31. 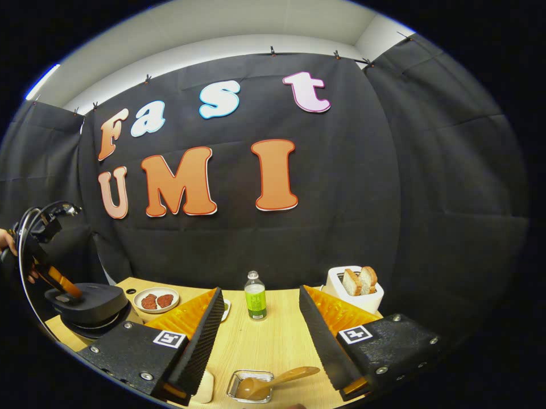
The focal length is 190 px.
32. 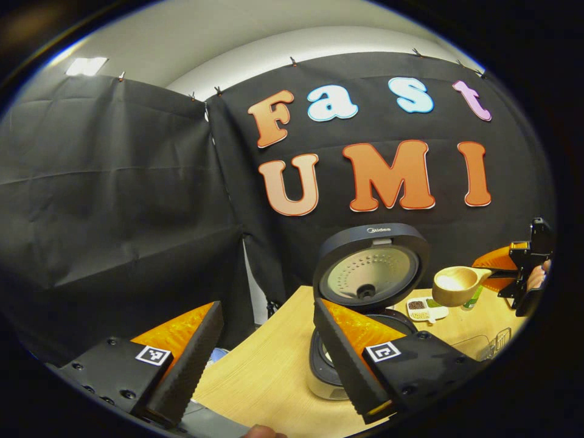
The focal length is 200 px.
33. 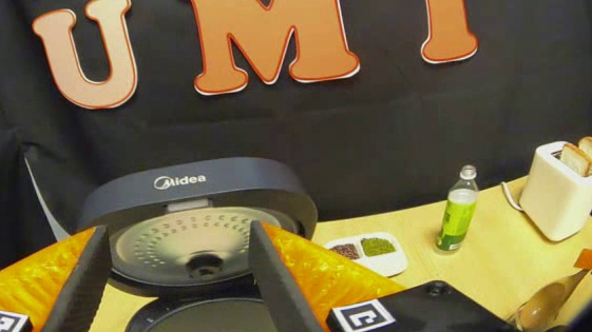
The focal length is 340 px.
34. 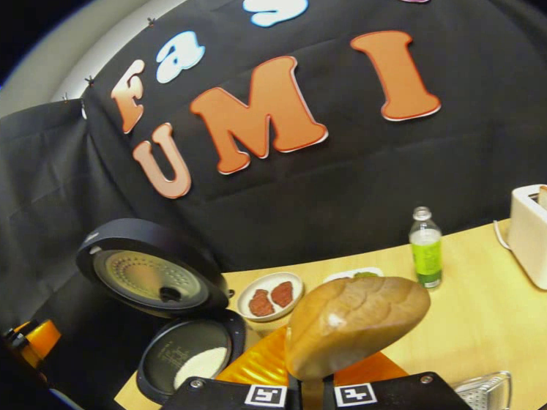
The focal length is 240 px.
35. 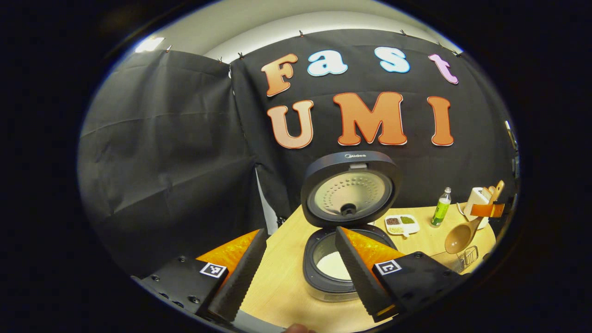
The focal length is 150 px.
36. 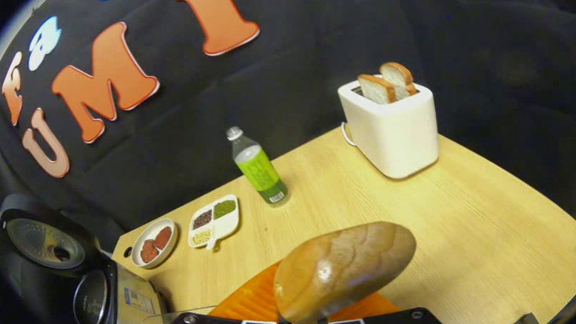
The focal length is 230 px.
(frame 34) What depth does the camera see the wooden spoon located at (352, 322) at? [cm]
6.3 centimeters.

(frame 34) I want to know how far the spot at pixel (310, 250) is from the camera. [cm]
78.1 centimeters.

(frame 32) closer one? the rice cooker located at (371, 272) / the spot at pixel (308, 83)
The rice cooker located at (371, 272).

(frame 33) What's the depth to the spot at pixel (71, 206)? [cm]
101.5 centimeters.

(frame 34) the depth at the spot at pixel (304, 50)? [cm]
52.7 centimeters.

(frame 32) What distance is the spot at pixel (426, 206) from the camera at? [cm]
64.0 centimeters.

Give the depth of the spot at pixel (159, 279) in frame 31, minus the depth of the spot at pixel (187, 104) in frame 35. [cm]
18.0 centimeters.

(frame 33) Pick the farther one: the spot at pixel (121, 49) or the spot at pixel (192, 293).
The spot at pixel (121, 49).

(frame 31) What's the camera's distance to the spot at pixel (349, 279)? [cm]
43.0 centimeters.

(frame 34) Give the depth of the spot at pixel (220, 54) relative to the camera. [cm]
60.5 centimeters.

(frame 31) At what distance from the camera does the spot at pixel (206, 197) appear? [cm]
72.8 centimeters.

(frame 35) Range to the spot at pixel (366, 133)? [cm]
65.9 centimeters.

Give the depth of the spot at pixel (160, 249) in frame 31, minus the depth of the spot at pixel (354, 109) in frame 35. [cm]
10.8 centimeters.

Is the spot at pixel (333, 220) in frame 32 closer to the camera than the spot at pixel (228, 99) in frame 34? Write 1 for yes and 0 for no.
0

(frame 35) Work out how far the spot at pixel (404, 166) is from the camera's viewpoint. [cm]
61.1 centimeters.

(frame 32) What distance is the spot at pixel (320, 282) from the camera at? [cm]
35.6 centimeters.

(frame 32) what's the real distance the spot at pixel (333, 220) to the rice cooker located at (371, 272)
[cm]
52.7 centimeters.

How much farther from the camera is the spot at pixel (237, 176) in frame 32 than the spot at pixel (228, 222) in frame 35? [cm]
25.0 centimeters.

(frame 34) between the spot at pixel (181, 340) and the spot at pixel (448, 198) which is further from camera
The spot at pixel (448, 198).

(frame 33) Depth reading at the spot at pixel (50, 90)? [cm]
77.4 centimeters.

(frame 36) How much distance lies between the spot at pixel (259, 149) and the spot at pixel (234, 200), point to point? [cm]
21.2 centimeters.

